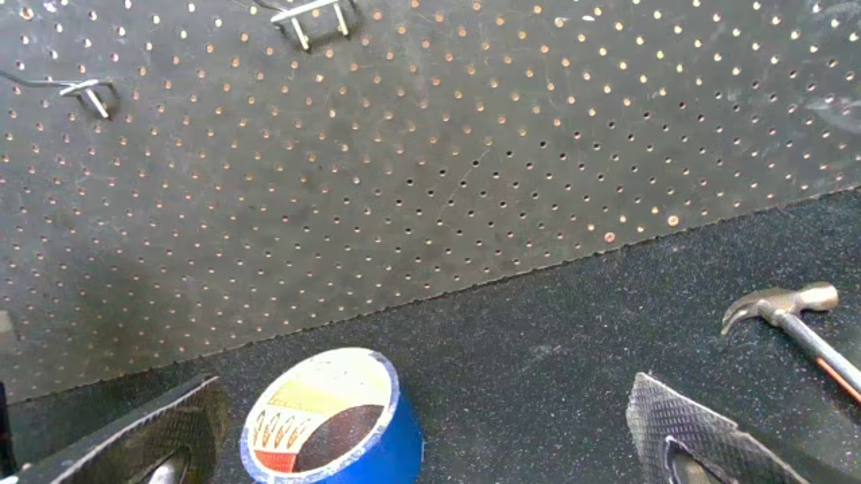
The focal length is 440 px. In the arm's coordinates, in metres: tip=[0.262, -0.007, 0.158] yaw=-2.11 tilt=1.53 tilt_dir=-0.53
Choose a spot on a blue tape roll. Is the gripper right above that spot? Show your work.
Blue tape roll: pixel (384, 459)
Going straight down, the gripper lands: below the picture
Gap right in the picture: about -0.057 m
Gap up in the picture: about 0.064 m
Picture right, in the arm's axes = (cos(yaw), sin(yaw)) = (cos(-2.11), sin(-2.11)) = (-0.513, -0.858)
Picture up, in the arm's axes = (-sin(yaw), cos(yaw)) = (0.858, -0.513)
Move = gap right * picture right + gap up * picture up = -0.057 * (-0.513, -0.858) + 0.064 * (0.858, -0.513) = (0.084, 0.016) m
New position = tip + move = (0.262, -0.007) + (0.084, 0.016) = (0.346, 0.009) m
Length of the move = sqrt(0.084^2 + 0.016^2) = 0.086 m
Lined up (within 0.02 m)? 0.086 >= 0.02, so no
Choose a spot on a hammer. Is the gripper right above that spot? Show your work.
Hammer: pixel (775, 303)
Going straight down, the gripper lands: below the picture
Gap right in the picture: about 0.168 m
Gap up in the picture: about 0.136 m
Picture right, in the arm's axes = (cos(yaw), sin(yaw)) = (cos(-2.11), sin(-2.11)) = (-0.513, -0.858)
Picture up, in the arm's axes = (-sin(yaw), cos(yaw)) = (0.858, -0.513)
Move = gap right * picture right + gap up * picture up = 0.168 * (-0.513, -0.858) + 0.136 * (0.858, -0.513) = (0.031, -0.214) m
New position = tip + move = (0.262, -0.007) + (0.031, -0.214) = (0.293, -0.221) m
Length of the move = sqrt(0.031^2 + (-0.214)^2) = 0.216 m
Lined up (within 0.02 m)? 0.216 >= 0.02, so no
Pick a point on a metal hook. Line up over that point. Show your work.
Metal hook: pixel (76, 88)
Going straight down, the gripper lands: below the picture
Gap right in the picture: about -0.237 m
Gap up in the picture: about 0.244 m
Picture right, in the arm's axes = (cos(yaw), sin(yaw)) = (cos(-2.11), sin(-2.11)) = (-0.513, -0.858)
Picture up, in the arm's axes = (-sin(yaw), cos(yaw)) = (0.858, -0.513)
Move = gap right * picture right + gap up * picture up = -0.237 * (-0.513, -0.858) + 0.244 * (0.858, -0.513) = (0.331, 0.078) m
New position = tip + move = (0.262, -0.007) + (0.331, 0.078) = (0.593, 0.071) m
Length of the move = sqrt(0.331^2 + 0.078^2) = 0.340 m
Lined up already (within 0.02 m)? 0.340 >= 0.02, so no
